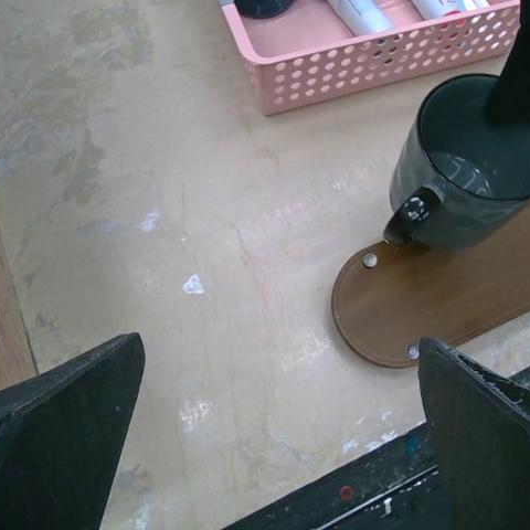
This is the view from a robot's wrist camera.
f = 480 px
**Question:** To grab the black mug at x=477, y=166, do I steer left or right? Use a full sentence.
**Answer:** To bring the tool in line with the black mug at x=477, y=166, nudge it right.

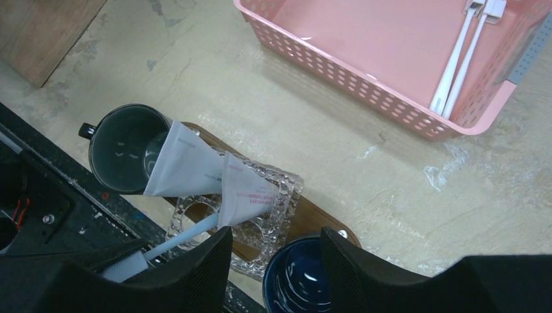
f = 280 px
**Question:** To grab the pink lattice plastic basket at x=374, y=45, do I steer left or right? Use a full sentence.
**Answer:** To bring the tool in line with the pink lattice plastic basket at x=374, y=45, nudge it right.

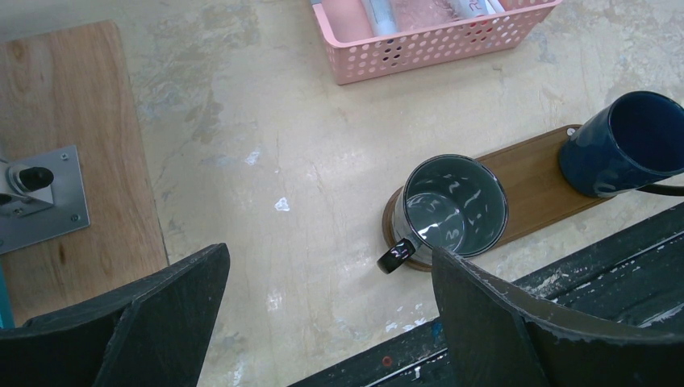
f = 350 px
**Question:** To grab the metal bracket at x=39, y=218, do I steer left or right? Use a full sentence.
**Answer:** To bring the tool in line with the metal bracket at x=39, y=218, nudge it left.

